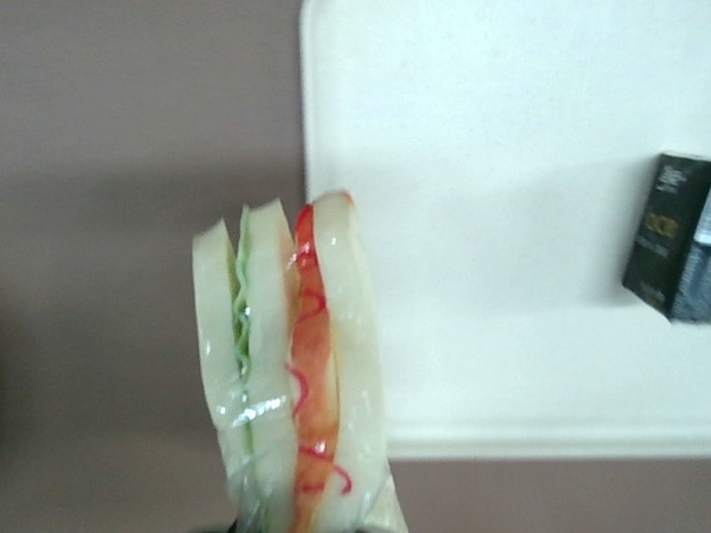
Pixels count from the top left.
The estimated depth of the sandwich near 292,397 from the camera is 5.0 in.
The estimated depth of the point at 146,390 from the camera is 12.8 in.
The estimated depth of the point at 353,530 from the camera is 4.5 in.
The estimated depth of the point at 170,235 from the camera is 11.7 in.
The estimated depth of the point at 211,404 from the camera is 5.2 in.
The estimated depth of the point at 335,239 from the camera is 5.6 in.
